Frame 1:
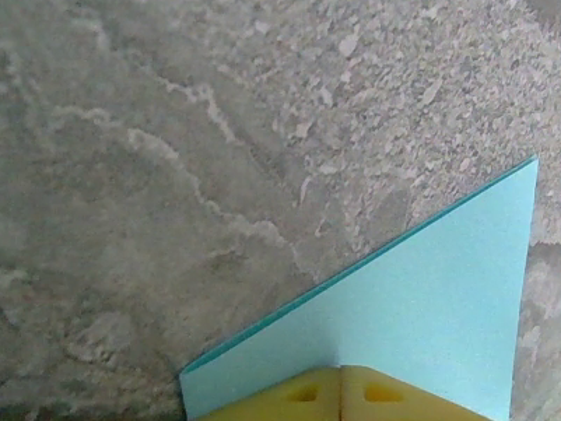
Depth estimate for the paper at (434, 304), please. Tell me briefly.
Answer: It's about 112 mm away.
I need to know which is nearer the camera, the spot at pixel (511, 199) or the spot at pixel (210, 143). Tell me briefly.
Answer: The closer one is the spot at pixel (210, 143).
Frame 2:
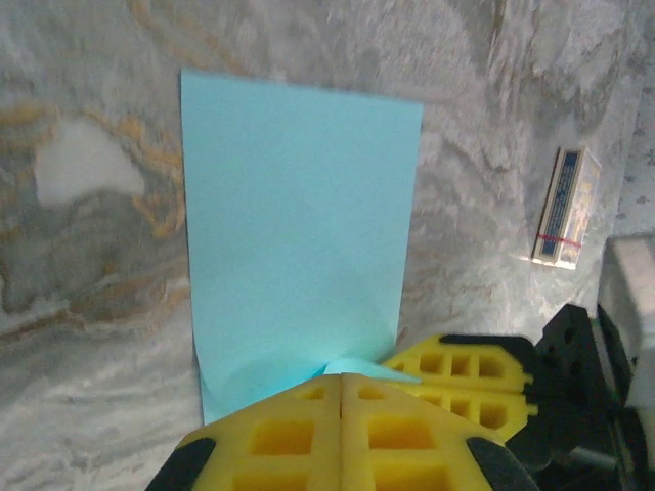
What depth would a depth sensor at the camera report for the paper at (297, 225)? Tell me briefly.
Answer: It's about 133 mm away.
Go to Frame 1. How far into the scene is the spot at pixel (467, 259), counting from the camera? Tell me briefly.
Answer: Roughly 116 mm.
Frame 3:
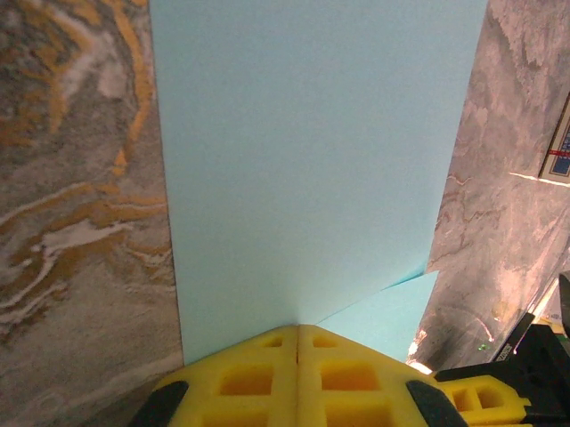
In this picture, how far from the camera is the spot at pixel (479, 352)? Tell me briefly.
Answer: It's roughly 289 mm from the lens.
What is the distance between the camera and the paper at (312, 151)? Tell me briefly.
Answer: Its depth is about 76 mm.
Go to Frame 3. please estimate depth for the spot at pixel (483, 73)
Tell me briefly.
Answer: Roughly 126 mm from the viewpoint.
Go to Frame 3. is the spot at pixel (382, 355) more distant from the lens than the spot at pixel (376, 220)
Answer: no
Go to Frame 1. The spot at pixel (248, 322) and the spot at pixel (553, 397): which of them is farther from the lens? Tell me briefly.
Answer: The spot at pixel (553, 397), it's more distant.
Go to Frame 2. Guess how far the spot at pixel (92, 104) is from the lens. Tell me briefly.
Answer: I'd estimate 85 mm.
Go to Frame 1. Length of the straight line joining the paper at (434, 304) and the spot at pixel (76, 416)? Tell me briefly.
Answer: 73 mm
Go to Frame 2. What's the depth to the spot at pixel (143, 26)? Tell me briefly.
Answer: Its depth is about 89 mm.
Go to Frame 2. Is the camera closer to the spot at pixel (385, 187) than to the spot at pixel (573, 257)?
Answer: yes
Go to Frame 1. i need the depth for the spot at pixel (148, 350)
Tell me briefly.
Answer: 68 mm from the camera.
